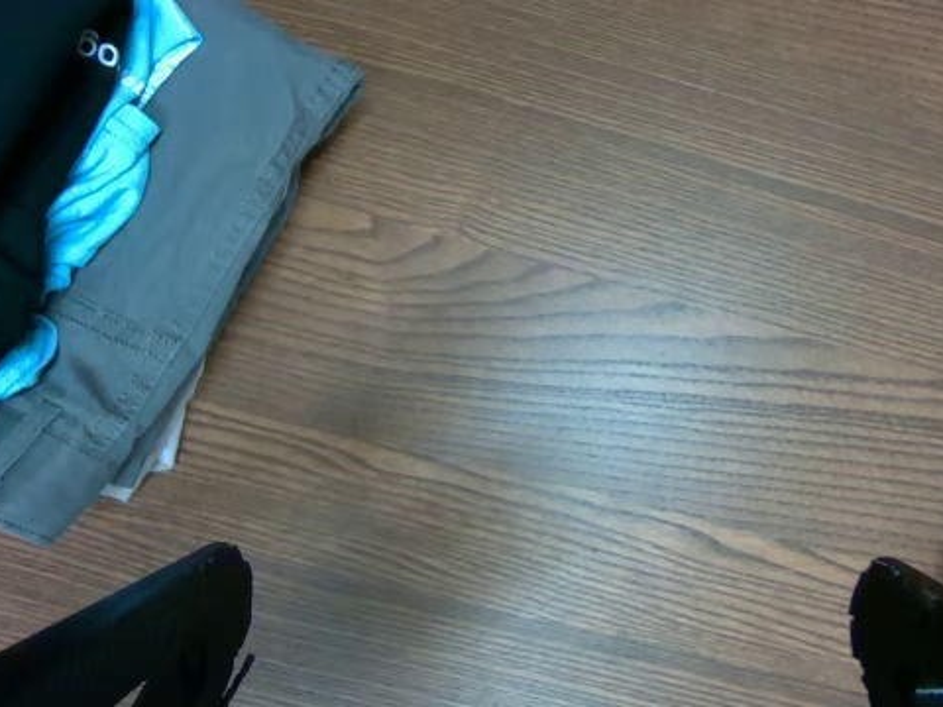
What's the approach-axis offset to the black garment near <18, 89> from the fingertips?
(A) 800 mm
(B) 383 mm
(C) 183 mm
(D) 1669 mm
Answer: C
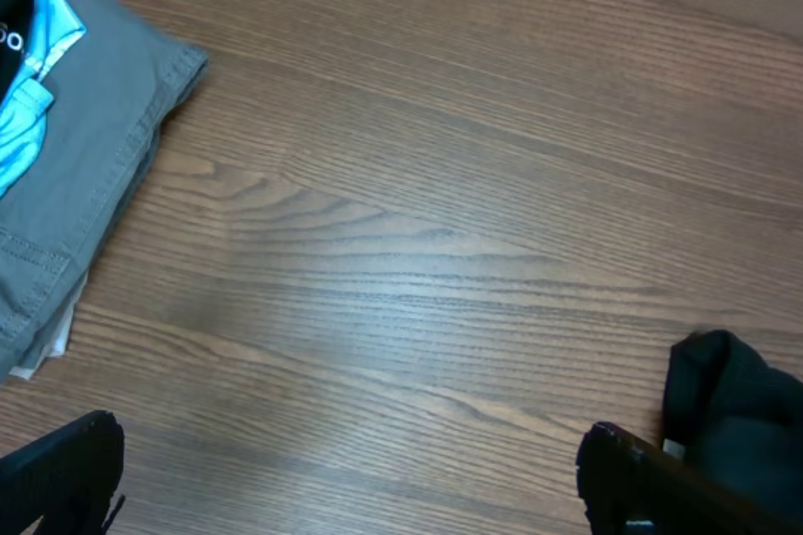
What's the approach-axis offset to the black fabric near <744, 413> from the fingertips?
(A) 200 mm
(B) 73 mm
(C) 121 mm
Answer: A
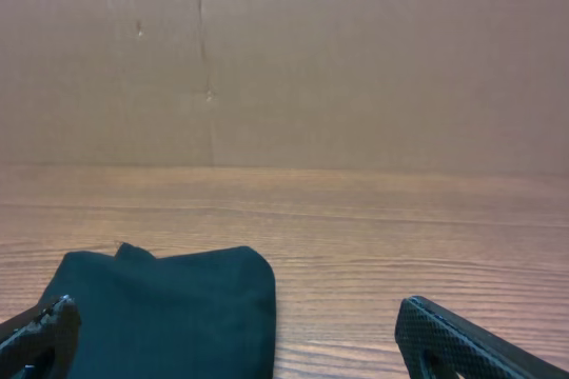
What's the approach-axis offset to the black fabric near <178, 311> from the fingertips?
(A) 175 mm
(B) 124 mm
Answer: B
